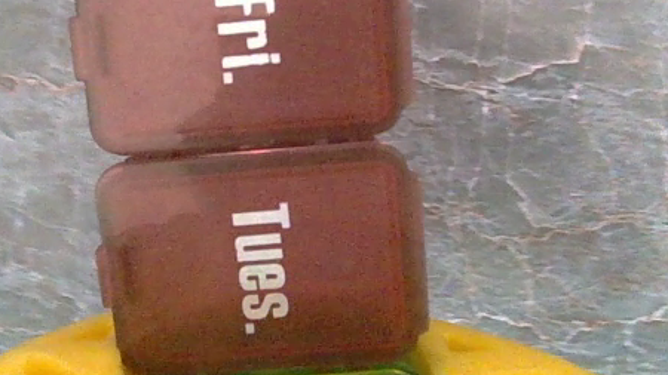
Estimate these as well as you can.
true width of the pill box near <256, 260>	27 mm
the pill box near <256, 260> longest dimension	40 mm
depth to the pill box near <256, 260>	70 mm
